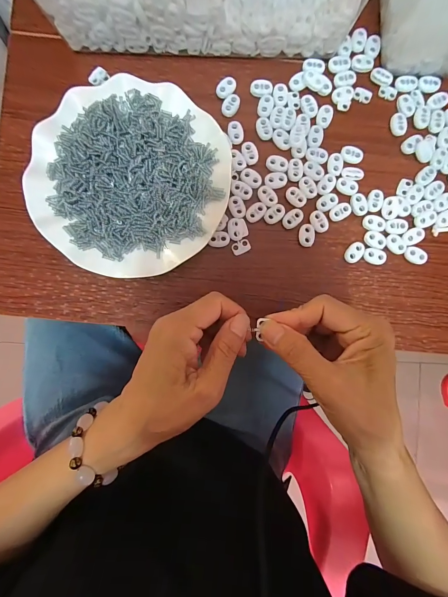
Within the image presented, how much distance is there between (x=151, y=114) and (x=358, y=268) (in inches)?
10.02

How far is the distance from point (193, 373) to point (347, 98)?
12.26 inches

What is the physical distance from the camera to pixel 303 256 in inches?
11.72

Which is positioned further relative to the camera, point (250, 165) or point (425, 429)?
point (425, 429)

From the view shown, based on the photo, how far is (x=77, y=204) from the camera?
277 mm

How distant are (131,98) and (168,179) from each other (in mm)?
84

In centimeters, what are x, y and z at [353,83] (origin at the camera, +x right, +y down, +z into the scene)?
(13.3, -22.0, 29.8)

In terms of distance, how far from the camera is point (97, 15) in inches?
10.15

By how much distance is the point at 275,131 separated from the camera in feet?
0.969

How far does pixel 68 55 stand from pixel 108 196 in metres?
0.159

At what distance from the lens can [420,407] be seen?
81.4 centimetres

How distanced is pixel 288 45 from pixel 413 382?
85.8cm

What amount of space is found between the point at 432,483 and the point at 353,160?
96.8 cm

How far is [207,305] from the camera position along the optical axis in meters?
0.210

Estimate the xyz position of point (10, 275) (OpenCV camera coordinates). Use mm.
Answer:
(-212, -23, 288)

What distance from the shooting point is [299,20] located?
27.4 cm

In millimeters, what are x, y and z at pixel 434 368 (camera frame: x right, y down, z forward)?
(588, 196, 812)

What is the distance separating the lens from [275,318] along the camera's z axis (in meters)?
0.216

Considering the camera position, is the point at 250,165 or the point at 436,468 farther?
the point at 436,468

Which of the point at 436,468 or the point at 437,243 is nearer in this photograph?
the point at 437,243

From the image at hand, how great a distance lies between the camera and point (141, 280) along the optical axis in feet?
0.973
